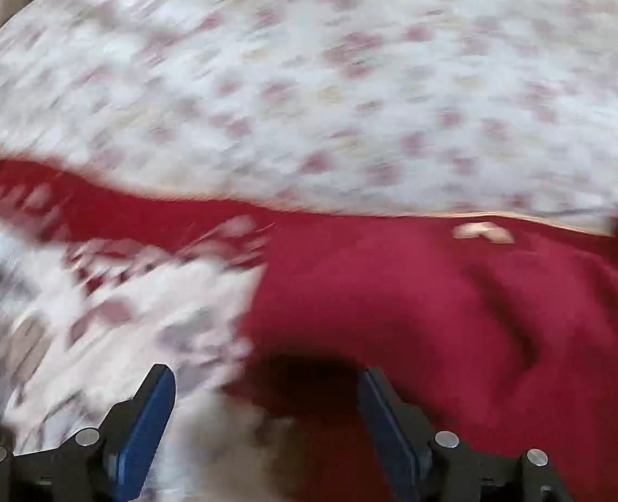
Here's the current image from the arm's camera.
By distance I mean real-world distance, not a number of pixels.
Straight-line distance, point x=52, y=208 to point x=31, y=55: 33.3 cm.
Straight-line distance, point x=539, y=197 to point x=29, y=241: 59.5 cm.
Straight-line distance, point x=214, y=396 to point x=394, y=153: 30.6 cm.
Depth-wise, point x=394, y=153 exceeds point x=204, y=280 by 10.4 cm.
Seen from the camera, point x=539, y=197 lies at a depth of 35.5 cm.
Looking through the camera, point x=31, y=55 is about 34.4 cm away.
